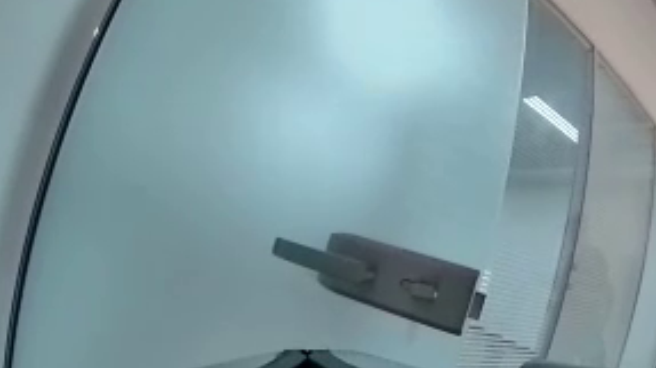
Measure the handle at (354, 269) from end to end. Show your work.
Physical span ≈ 22.8 cm
Edges: (275, 246), (471, 303)
Apparent span = √((471 − 275)² + (303 − 246)²) = 204 px
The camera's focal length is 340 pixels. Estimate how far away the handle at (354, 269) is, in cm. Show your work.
Depth = focal length × physical span / apparent span = 340 × 22.8 / 204 = 38.0 cm
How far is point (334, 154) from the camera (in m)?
0.440
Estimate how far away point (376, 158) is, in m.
0.416
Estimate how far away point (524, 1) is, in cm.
37.3
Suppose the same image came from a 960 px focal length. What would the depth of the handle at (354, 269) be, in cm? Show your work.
Depth = focal length × physical span / apparent span = 960 × 22.8 / 204 = 107.3 cm
